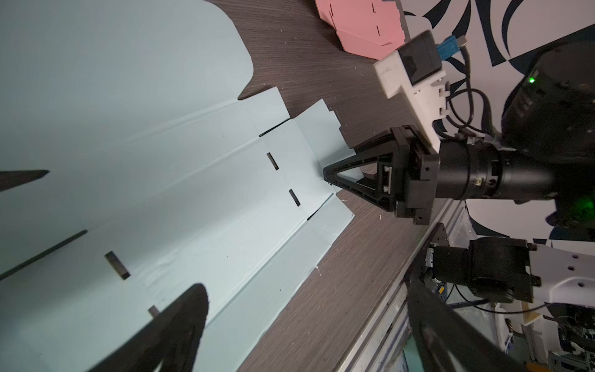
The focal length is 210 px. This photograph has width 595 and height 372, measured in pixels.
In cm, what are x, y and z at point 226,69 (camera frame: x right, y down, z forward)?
(-7.9, -10.1, 20.9)

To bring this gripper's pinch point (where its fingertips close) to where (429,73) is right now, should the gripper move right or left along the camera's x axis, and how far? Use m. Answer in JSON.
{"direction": "right", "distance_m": 0.097}

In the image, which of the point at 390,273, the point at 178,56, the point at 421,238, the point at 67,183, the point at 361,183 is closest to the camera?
the point at 67,183

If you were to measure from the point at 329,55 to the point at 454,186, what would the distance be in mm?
240

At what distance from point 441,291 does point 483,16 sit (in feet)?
1.91

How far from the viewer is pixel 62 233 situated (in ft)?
0.42

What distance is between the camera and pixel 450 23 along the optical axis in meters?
0.52

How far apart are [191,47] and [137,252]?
167mm

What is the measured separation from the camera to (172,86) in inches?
6.96

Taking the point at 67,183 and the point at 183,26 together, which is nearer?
the point at 67,183

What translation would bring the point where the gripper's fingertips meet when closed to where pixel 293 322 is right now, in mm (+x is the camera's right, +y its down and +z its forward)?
(-12, 94, 127)

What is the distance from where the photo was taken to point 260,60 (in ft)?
0.77

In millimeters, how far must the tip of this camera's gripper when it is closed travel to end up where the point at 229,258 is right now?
117

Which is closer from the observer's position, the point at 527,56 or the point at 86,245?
the point at 86,245

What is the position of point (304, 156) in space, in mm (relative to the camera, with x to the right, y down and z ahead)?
(-1, -24, 259)

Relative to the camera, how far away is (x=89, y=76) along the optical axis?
0.476 feet

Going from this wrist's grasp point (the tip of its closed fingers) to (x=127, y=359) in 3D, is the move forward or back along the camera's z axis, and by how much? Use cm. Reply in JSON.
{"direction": "back", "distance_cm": 3.2}

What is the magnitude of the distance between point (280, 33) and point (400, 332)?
442 millimetres

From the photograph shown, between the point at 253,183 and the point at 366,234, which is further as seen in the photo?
the point at 366,234

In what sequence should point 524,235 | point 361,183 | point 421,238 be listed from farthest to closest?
1. point 524,235
2. point 421,238
3. point 361,183

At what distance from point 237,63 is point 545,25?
0.61 meters

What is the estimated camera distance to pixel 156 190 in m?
0.16

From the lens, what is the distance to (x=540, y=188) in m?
0.18

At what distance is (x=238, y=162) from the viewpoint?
20.5 cm

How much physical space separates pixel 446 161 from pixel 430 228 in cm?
32.3

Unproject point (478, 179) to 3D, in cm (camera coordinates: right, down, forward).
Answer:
(15.4, 0.2, 18.6)

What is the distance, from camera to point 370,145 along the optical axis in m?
0.23
